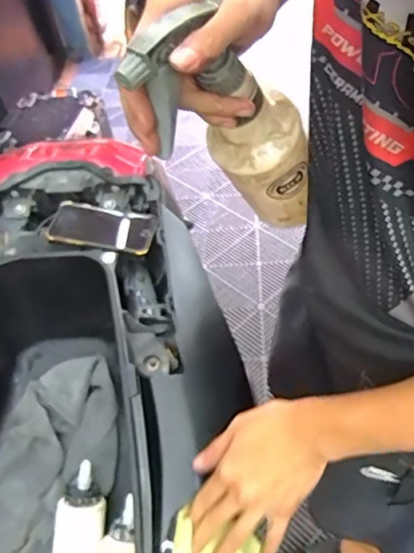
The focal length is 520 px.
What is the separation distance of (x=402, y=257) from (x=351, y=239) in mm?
60

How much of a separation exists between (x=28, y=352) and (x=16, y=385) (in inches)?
1.90

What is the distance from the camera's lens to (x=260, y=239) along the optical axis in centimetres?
191.5

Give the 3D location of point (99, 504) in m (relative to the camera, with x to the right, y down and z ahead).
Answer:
(-0.130, 0.278, 0.659)

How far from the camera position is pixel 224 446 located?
1.664 feet

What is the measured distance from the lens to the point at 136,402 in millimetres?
560

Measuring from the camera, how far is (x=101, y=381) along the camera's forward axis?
0.71 meters

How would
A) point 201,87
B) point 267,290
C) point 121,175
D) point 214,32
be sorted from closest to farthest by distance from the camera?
point 214,32 < point 201,87 < point 121,175 < point 267,290

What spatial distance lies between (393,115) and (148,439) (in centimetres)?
40.0

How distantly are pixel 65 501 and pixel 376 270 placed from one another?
19.00 inches

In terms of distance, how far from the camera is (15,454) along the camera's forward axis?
70.6 cm

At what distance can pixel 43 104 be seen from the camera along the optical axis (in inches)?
85.63

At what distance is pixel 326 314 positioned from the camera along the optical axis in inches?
20.26

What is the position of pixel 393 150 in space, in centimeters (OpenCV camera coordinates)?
(12.0, -8.1, 32.2)

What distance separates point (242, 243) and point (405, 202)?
5.202ft

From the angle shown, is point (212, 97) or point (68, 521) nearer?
point (212, 97)

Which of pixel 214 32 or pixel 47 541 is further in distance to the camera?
pixel 47 541

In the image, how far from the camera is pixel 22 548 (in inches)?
27.20

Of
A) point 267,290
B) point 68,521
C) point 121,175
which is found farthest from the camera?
point 267,290

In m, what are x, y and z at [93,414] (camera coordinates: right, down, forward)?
(-0.147, 0.181, 0.704)

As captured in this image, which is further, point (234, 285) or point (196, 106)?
point (234, 285)

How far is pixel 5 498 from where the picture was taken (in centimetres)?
70.6

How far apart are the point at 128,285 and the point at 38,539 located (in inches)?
13.33
